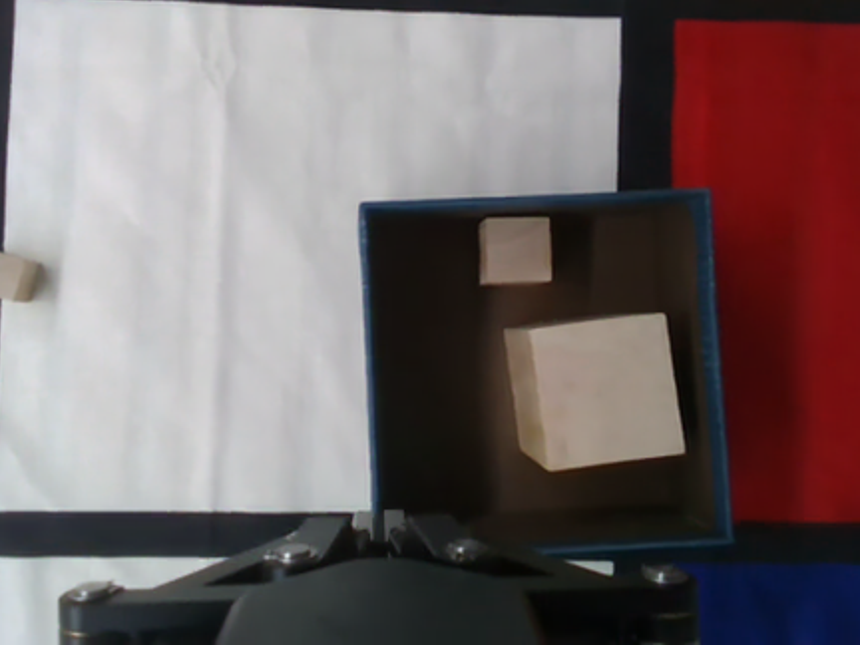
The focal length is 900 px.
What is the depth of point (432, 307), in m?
0.43
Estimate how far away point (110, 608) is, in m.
0.11
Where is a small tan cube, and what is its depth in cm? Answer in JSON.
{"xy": [592, 367], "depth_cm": 37.5}
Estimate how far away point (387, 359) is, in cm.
42.6
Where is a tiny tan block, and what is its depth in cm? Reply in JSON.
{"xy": [516, 249], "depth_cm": 40.8}
